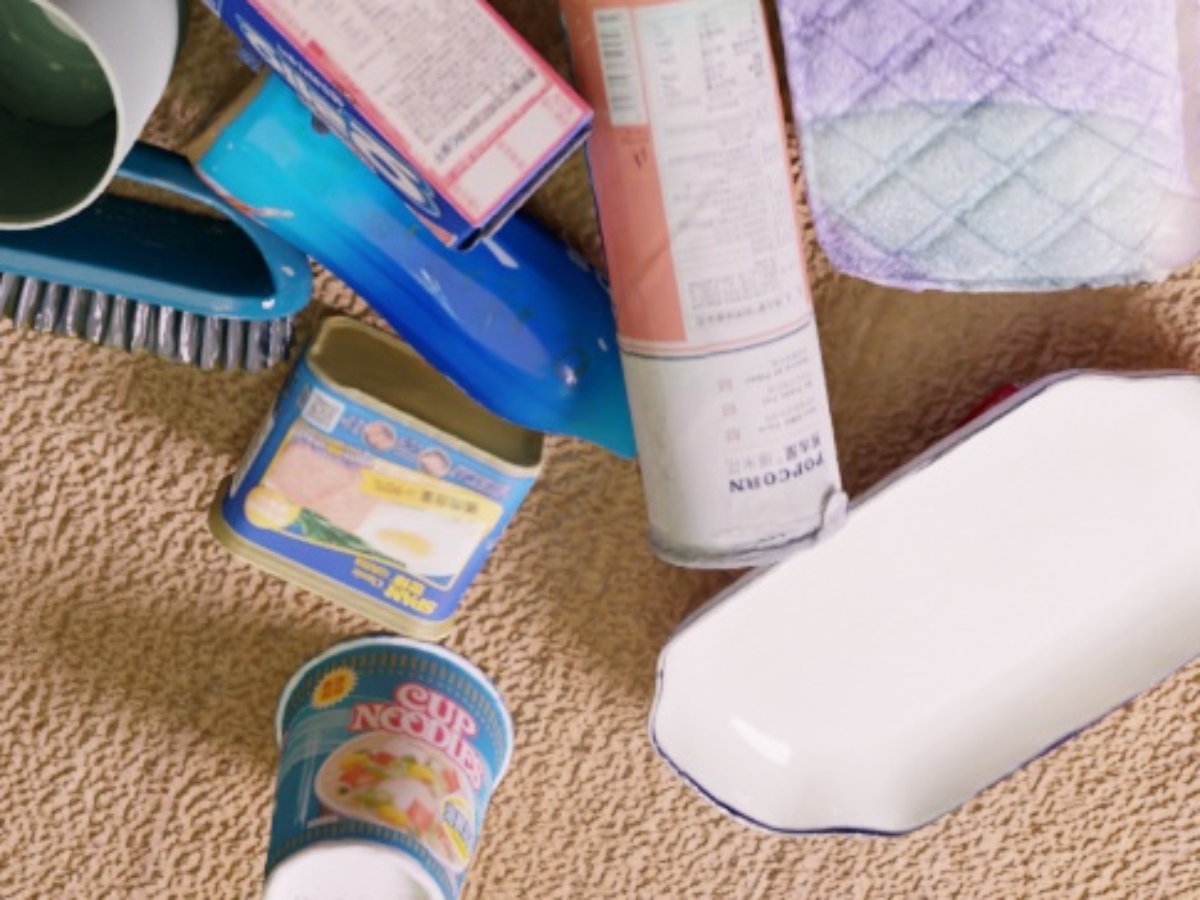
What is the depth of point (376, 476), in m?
0.814
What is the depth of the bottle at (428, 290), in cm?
79.9
